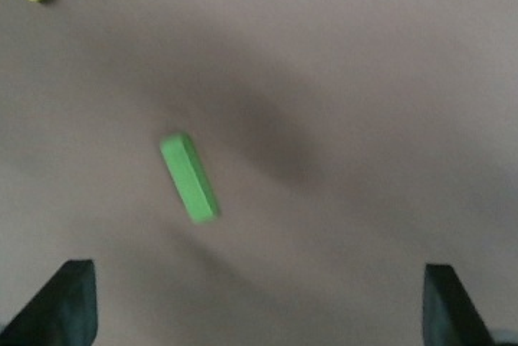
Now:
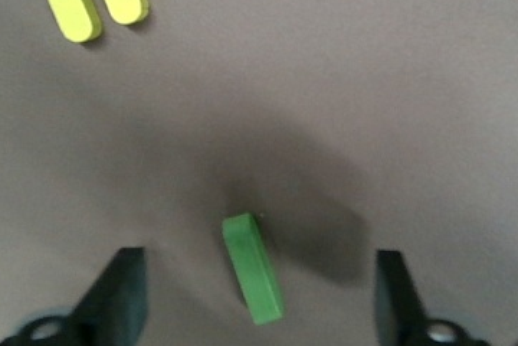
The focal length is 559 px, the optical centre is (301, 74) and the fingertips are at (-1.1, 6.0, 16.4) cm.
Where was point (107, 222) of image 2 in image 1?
[56, 141]
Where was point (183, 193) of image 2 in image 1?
[127, 119]
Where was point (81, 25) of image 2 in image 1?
out of view
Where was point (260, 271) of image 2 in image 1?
[194, 180]
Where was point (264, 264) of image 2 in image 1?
[197, 175]
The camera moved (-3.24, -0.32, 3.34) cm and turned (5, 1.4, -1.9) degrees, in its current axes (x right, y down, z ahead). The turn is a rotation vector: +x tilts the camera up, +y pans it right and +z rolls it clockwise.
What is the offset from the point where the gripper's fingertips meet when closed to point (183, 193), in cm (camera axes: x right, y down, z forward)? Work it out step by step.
Match in image 1: (127, 119)
Lens distortion: small
Without the rotation = (127, 119) rotated by (-5, -1.4, 1.9) degrees = (108, 163)
Disparity in x = 108 - 183 = -75 px
Pixels from centre = 108 - 301 = -193 px
Depth = (focal length * move right - pixels from centre * move ahead) / disparity = (559 * (-3.24) - (-193) * 3.34) / (-75) = (-1811.16 - (-644.62)) / (-75) = -1166.54 / (-75) = 15.6 cm
Right of the camera = (x - centre x) * depth / focal length = (183 - 301) * 15.6 / 559 = -3.3 cm
Down from the camera = (y - centre y) * depth / focal length = (193 - 74) * 15.6 / 559 = 3.3 cm
Offset = (right, down, depth) - fingertips = (-3.3, 3.3, 15.6) - (-1.1, 6.0, 16.4) = (-2.2, -2.7, -0.8) cm
If I closed now, would that point be between the fingertips? no
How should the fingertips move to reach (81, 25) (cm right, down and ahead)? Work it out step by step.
Match in image 1: out of view, so can't triangulate
Estimated depth ≈ 14.7 cm
Right of the camera = (x - centre x) * depth / focal length = (81 - 301) * 14.7 / 559 = -5.8 cm
Down from the camera = (y - centre y) * depth / focal length = (25 - 74) * 14.7 / 559 = -1.3 cm
Offset = (right, down, depth) - fingertips = (-5.8, -1.3, 14.7) - (-1.1, 6.0, 16.4) = (-4.7, -7.3, -1.7) cm
If I closed now, would that point be between the fingertips? no
